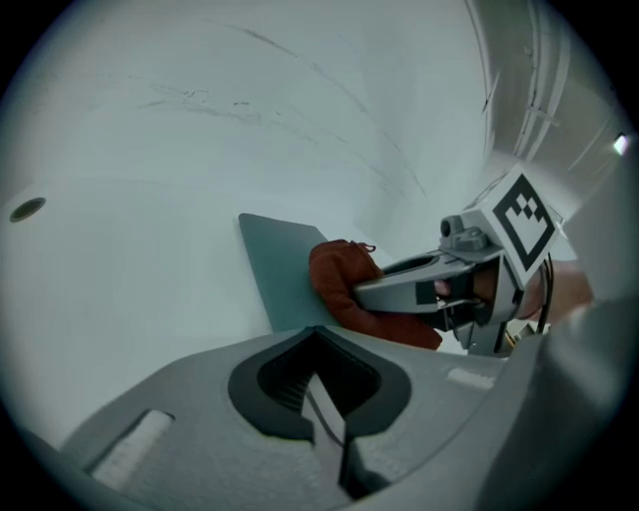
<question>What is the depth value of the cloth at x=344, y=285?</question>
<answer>Roughly 144 millimetres</answer>
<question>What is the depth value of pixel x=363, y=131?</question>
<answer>Roughly 324 millimetres</answer>
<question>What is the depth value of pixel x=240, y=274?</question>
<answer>Roughly 143 millimetres</answer>
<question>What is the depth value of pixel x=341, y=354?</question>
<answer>Roughly 77 millimetres</answer>
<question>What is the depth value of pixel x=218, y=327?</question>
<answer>Roughly 95 millimetres</answer>
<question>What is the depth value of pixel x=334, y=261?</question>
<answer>Roughly 147 millimetres</answer>
